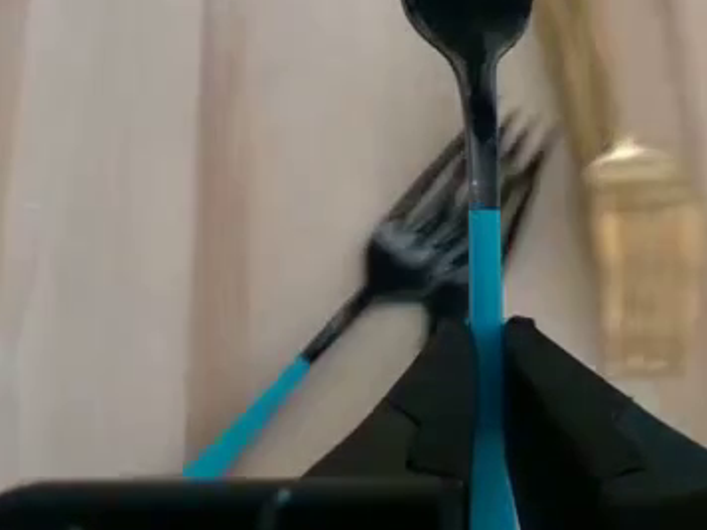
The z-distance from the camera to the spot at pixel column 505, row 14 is 10.7 centimeters.
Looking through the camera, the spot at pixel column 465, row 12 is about 10.7 centimeters away.
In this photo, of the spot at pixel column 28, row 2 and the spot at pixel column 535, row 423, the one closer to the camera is the spot at pixel column 535, row 423.
